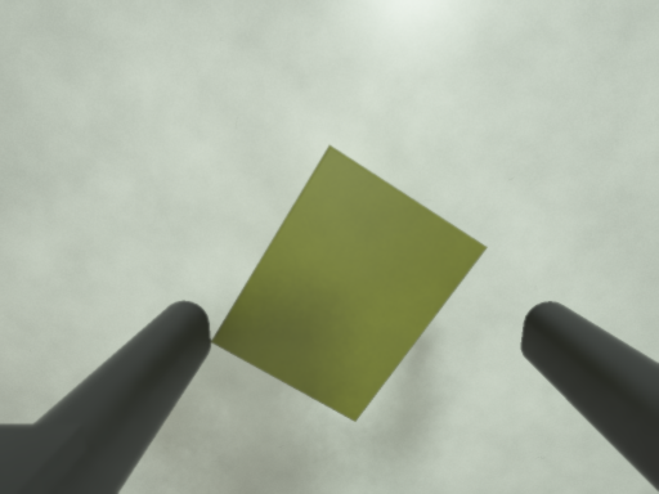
what is distance of the block at pixel (346, 286) to the camera
Roughly is fine.
109 mm
what is distance of point (3, 116) to the camera
Roughly is fine.
173 mm
what is distance of point (75, 35) to the camera
Roughly is fine.
165 mm
what is distance of point (133, 57) to the camera
Roughly is fine.
166 mm
what is distance of point (131, 21) to the camera
Roughly is fine.
163 mm
what is distance of point (120, 48) to the camera
Roughly is fine.
166 mm
How far does point (515, 57) lie from the point of view of this shot? Roughly is fine.
164 mm
Quick one: depth of point (596, 278)? Roughly is fine.
189 mm
